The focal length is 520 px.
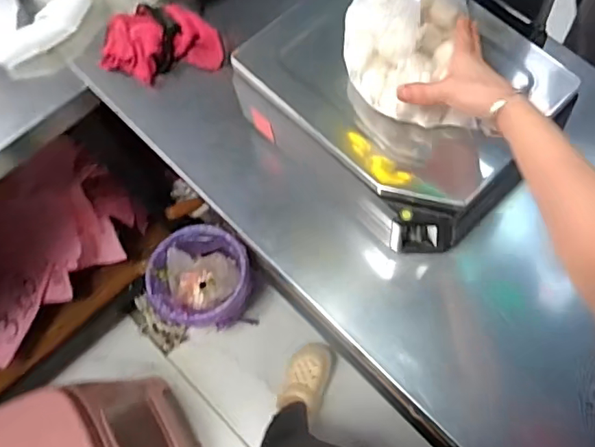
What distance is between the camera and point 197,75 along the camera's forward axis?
0.890m

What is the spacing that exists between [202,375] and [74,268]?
44.9 centimetres

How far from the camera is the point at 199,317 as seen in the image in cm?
133.6

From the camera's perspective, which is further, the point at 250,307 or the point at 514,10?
the point at 250,307

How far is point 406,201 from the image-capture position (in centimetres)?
61.1

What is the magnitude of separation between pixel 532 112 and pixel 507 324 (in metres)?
0.582

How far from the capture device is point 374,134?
65.9cm

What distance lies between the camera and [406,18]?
541mm

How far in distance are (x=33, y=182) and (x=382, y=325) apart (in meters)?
1.032

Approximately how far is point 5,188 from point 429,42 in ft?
3.901

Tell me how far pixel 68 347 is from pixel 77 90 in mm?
889

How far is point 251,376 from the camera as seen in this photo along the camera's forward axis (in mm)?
1511

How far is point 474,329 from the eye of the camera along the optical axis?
0.943 meters

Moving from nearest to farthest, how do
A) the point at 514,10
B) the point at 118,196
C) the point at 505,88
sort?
the point at 505,88
the point at 514,10
the point at 118,196

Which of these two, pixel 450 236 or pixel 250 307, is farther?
pixel 250 307

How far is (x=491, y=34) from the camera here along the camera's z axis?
0.791 meters

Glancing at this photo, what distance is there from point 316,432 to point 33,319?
77.4cm

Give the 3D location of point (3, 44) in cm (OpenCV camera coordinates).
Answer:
(-45.9, -28.4, 91.9)

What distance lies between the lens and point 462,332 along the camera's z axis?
93.0cm

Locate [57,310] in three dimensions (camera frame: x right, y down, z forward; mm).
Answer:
(-625, 234, 1493)

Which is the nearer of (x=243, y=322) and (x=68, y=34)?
(x=68, y=34)

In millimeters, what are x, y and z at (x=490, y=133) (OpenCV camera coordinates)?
(194, -90, 497)

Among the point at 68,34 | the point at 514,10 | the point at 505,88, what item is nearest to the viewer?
the point at 505,88
